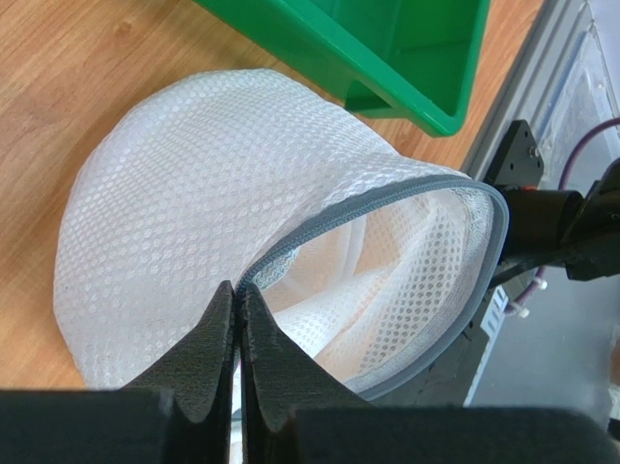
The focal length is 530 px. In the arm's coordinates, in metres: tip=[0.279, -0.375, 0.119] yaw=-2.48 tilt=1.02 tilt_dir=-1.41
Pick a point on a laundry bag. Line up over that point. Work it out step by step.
Laundry bag: at (243, 186)
Going straight down, the gripper lands at: (188, 286)
Error right in the picture ≈ 0.015 m
Error up in the picture ≈ 0.033 m
Picture right, in the arm's axes = (cos(yaw), sin(yaw)) = (cos(-2.48), sin(-2.48)) = (-0.789, -0.614)
Picture up, in the arm's axes = (-sin(yaw), cos(yaw)) = (0.614, -0.789)
Move = error right · picture right + error up · picture up = 0.015 · (-0.789, -0.614) + 0.033 · (0.614, -0.789) = (0.008, -0.035) m
New position = tip + move = (0.279, -0.375) + (0.008, -0.035) = (0.287, -0.410) m
Distance to move = √(0.008² + (-0.035)²) = 0.036 m
Lined up before the move (within 0.02 m)? 0.036 ≥ 0.02, so no
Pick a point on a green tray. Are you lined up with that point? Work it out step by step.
Green tray: at (366, 13)
Going straight down, the gripper lands at: (188, 286)
Error right in the picture ≈ 0.183 m
Error up in the picture ≈ 0.154 m
Picture right, in the arm's axes = (cos(yaw), sin(yaw)) = (cos(-2.48), sin(-2.48)) = (-0.789, -0.614)
Picture up, in the arm's axes = (-sin(yaw), cos(yaw)) = (0.614, -0.789)
Move = error right · picture right + error up · picture up = 0.183 · (-0.789, -0.614) + 0.154 · (0.614, -0.789) = (-0.050, -0.234) m
New position = tip + move = (0.279, -0.375) + (-0.050, -0.234) = (0.229, -0.609) m
Distance to move = √((-0.050)² + (-0.234)²) = 0.239 m
Lined up (within 0.02 m)? 0.239 ≥ 0.02, so no
